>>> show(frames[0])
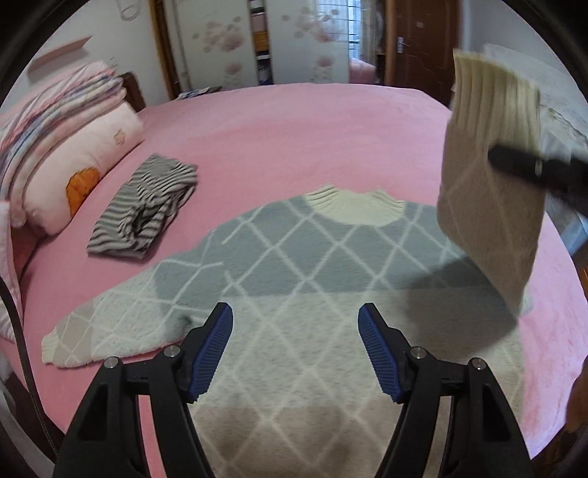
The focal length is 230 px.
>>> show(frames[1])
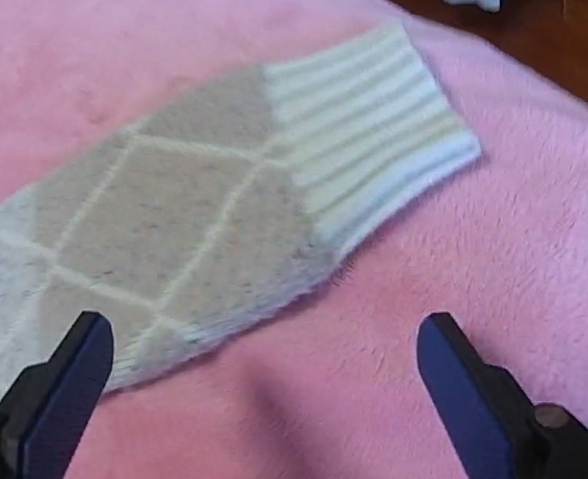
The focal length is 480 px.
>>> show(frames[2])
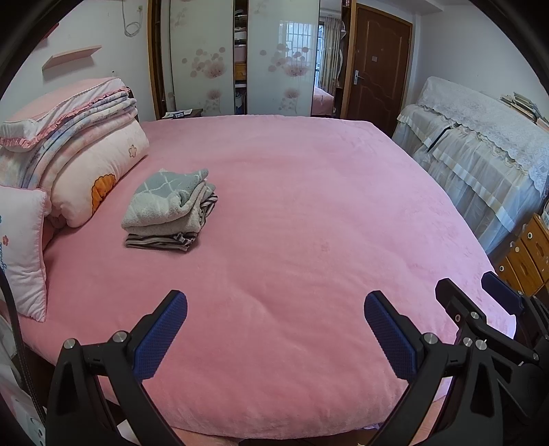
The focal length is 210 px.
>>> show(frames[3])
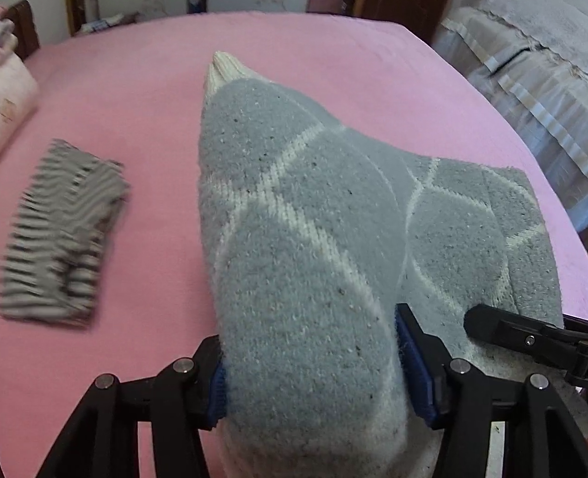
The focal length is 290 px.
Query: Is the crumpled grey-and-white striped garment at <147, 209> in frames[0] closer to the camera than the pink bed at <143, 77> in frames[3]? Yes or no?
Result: yes
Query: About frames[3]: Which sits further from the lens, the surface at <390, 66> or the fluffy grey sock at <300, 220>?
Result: the surface at <390, 66>
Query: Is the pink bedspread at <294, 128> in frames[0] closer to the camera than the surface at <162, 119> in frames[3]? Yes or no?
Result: no
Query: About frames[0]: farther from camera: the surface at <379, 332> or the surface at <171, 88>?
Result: the surface at <171, 88>
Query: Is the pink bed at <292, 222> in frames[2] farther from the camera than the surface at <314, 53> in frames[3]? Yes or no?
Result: no
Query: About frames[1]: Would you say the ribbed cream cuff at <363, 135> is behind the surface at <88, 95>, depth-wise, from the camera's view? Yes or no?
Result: no
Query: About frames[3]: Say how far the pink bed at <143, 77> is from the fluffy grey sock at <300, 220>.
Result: 31.1 inches
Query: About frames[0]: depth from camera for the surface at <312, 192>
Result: 14.5 inches
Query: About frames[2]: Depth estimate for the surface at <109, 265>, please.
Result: 17.0 inches
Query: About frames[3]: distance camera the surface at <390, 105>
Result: 23.7 inches
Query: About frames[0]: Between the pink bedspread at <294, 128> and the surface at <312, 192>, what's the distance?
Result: 13.6 inches
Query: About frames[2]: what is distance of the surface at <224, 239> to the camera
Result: 20.3 inches
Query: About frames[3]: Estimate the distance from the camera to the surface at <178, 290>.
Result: 12.7 inches
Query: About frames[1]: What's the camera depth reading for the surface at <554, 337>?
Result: 4.8 inches
